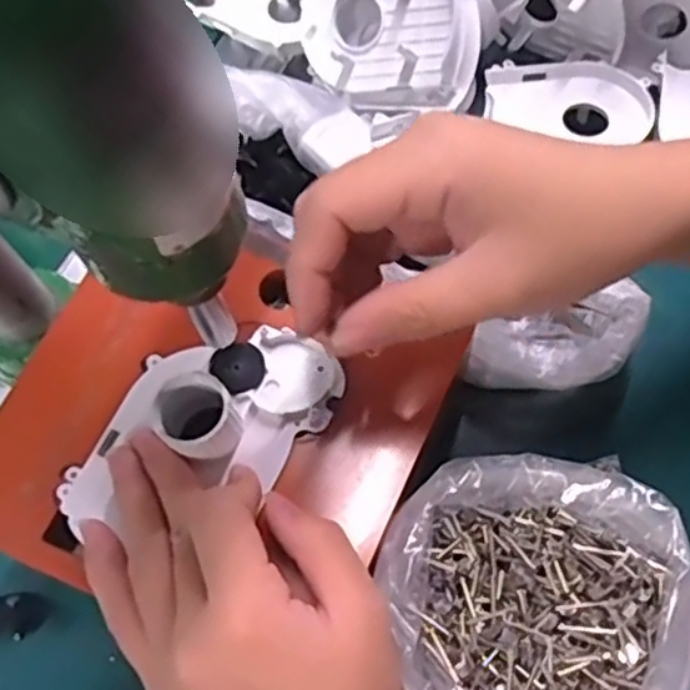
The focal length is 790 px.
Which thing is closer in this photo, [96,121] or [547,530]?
[96,121]

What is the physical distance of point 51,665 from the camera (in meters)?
0.334

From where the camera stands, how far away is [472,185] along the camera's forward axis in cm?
21.9

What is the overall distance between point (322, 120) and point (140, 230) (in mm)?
231

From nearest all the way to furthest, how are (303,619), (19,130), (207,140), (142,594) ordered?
(19,130) → (207,140) → (303,619) → (142,594)

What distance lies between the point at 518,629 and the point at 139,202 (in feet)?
0.592

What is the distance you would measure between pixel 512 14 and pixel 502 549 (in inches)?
10.65

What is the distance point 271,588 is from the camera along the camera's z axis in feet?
0.770

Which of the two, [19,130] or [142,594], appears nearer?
[19,130]

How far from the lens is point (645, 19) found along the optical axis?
1.368 feet

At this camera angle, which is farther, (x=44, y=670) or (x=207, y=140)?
(x=44, y=670)

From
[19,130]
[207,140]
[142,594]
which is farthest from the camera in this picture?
[142,594]

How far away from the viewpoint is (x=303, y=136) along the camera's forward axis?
38.3 cm

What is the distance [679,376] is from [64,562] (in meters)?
0.280

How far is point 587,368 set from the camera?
1.116 feet

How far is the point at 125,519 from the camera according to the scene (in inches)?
10.69

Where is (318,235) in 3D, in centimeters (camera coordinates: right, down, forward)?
(-0.7, -3.1, 22.8)

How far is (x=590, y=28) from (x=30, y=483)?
340 mm

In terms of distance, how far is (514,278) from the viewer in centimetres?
22.6

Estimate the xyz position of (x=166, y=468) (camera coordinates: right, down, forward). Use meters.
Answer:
(-0.062, 0.043, 0.278)

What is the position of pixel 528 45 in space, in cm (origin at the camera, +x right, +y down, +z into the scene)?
(10.2, -16.5, 44.1)

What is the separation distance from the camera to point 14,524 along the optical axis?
28.6cm

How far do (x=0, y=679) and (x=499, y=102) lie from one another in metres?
0.358
